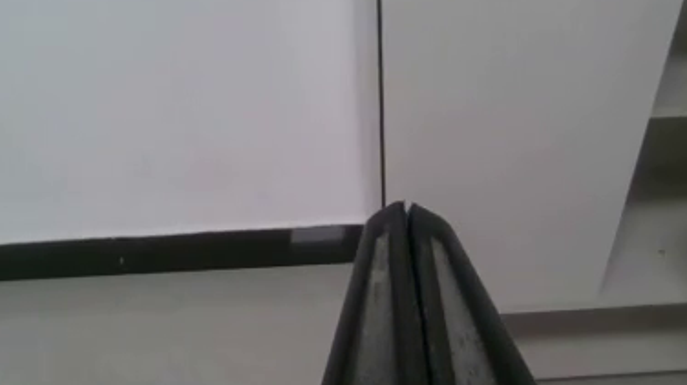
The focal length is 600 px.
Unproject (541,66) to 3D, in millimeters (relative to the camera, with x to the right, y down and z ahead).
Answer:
(135, -86, 414)

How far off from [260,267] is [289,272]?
39 mm

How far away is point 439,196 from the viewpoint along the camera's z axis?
0.469 m

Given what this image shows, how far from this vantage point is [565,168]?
46.2 cm

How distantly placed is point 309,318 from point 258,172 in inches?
7.11

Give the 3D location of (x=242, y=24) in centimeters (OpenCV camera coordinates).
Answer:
(-10.2, -16.5, 61.0)

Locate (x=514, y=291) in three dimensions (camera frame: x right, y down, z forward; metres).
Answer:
(0.154, 0.090, 0.532)

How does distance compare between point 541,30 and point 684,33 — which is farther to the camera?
point 684,33

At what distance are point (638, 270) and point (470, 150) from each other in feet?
0.873

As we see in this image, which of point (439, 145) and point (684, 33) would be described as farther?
point (684, 33)

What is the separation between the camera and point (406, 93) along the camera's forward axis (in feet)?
1.374

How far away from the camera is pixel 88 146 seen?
671 mm

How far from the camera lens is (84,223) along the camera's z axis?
2.362ft

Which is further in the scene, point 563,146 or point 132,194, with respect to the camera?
point 132,194

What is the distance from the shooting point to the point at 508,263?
51.2 cm

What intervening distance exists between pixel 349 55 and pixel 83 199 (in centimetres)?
35.4

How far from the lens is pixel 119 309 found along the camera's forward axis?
712 mm

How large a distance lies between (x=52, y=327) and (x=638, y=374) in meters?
0.675

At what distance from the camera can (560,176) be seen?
1.524 feet

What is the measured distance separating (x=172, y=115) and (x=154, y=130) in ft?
0.092

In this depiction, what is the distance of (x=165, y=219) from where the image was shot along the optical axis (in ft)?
2.364
